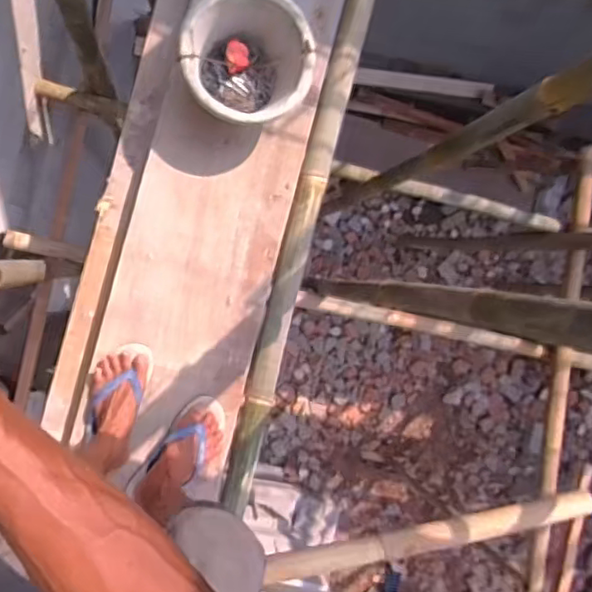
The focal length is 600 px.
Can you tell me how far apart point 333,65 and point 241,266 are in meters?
0.50

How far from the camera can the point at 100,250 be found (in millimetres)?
1294

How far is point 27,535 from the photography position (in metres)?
0.35

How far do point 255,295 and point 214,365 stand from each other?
6.81 inches

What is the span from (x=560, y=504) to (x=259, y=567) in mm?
1193

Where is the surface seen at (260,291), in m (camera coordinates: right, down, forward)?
(-0.078, -0.010, 1.302)

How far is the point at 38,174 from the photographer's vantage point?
2092 millimetres

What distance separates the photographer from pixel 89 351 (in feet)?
4.17

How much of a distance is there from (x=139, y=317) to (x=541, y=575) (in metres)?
1.94

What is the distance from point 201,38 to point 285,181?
340 millimetres

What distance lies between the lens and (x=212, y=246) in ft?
4.21

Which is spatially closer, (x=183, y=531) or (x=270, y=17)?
(x=183, y=531)

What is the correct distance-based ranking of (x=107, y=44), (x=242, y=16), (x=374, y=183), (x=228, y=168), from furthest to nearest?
(x=107, y=44) → (x=374, y=183) → (x=228, y=168) → (x=242, y=16)

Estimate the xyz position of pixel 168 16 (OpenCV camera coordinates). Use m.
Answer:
(-0.290, -0.633, 1.322)

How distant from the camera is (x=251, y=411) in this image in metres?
1.34

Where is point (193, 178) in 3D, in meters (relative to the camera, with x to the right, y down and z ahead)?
(-0.219, -0.250, 1.257)

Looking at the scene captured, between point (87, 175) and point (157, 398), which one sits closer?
point (157, 398)

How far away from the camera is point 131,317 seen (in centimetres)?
123.8

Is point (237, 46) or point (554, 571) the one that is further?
point (554, 571)

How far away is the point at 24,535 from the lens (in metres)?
0.35

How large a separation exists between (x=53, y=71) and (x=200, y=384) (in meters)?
1.48

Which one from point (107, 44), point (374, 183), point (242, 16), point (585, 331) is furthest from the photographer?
point (107, 44)

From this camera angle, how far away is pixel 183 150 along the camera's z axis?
127.1 centimetres
